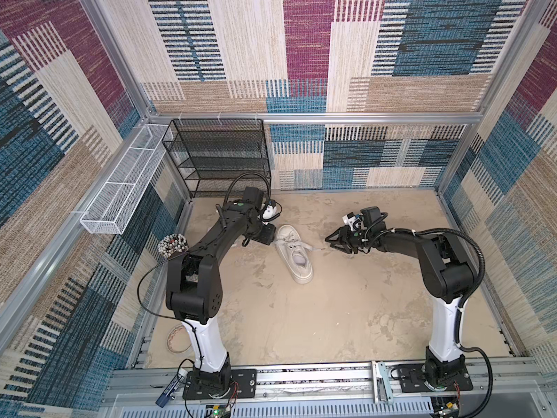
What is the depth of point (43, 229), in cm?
57.5
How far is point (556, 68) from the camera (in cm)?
68.2
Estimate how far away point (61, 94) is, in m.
0.621
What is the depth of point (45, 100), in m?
0.581
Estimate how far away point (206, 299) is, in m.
0.503
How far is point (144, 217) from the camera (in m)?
0.937
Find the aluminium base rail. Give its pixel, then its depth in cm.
(523, 390), 73.4 cm
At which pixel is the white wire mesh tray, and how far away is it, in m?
(120, 194), 0.750 m
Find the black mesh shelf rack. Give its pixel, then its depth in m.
(216, 158), 1.119 m
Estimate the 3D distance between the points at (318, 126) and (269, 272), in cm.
58.3
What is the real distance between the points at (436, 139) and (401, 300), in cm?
65.2
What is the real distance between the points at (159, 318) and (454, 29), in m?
1.283
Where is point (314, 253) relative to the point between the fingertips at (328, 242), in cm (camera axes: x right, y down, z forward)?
-5.0, 4.8, 3.9
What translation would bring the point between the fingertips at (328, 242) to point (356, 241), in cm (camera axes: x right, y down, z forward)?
8.9, -1.0, -8.8
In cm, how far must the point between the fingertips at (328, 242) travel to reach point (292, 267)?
16.5
